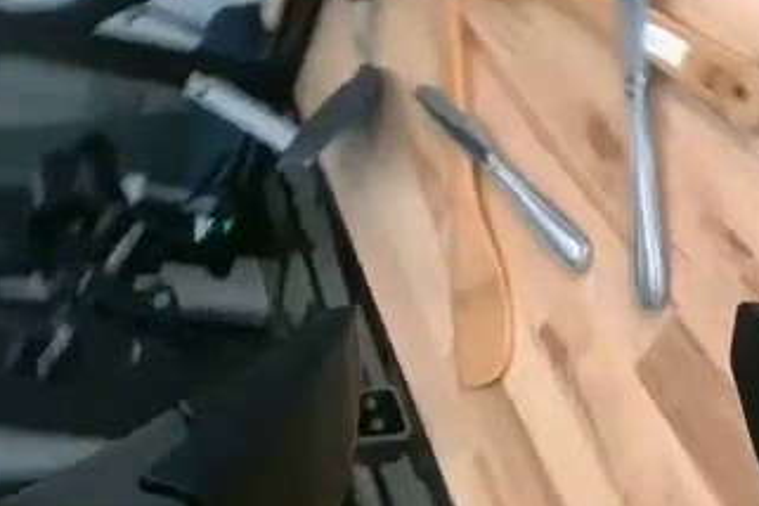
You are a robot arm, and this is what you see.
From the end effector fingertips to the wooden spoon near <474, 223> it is 384 mm.
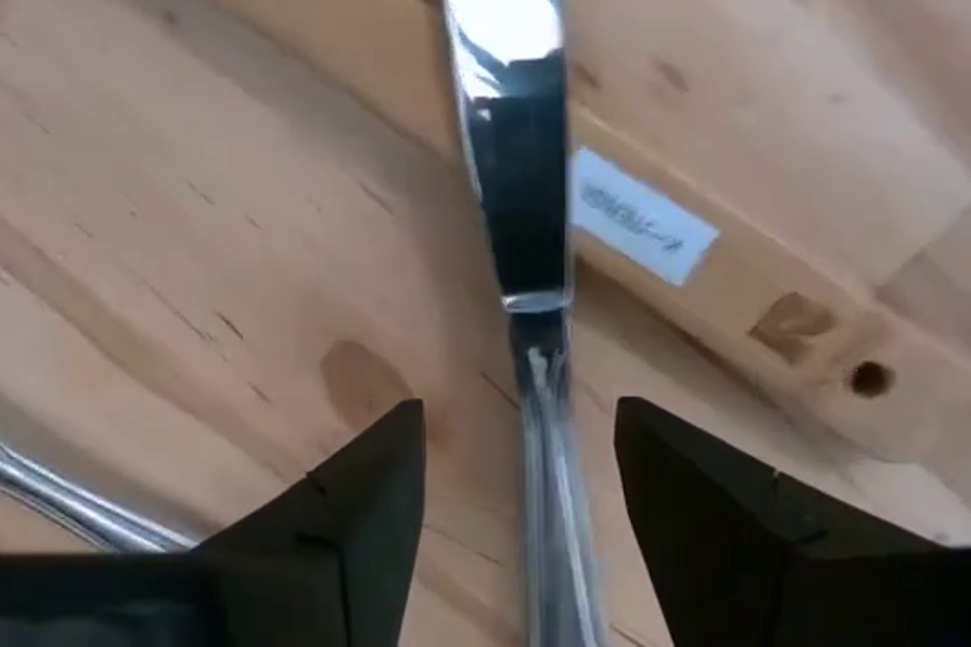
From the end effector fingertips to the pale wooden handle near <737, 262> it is 47 mm.
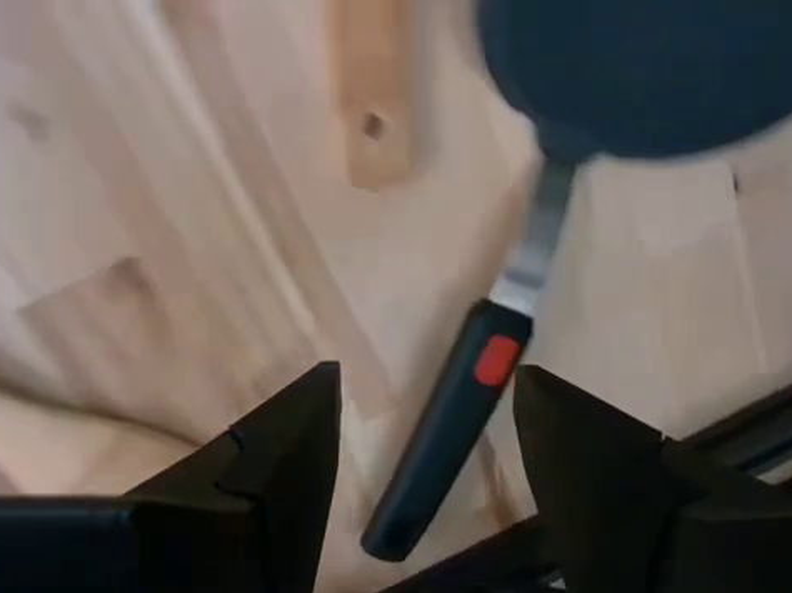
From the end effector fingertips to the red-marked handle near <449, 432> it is 98 mm.
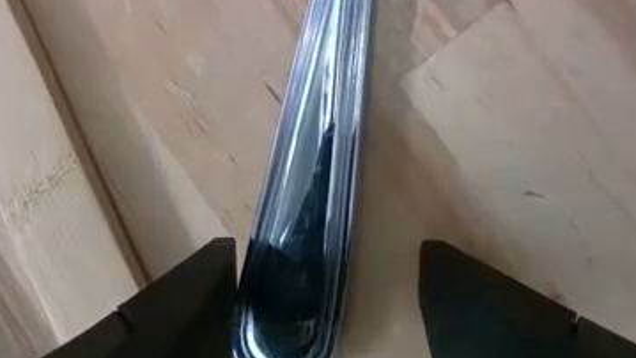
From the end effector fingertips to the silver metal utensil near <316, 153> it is 33 mm.
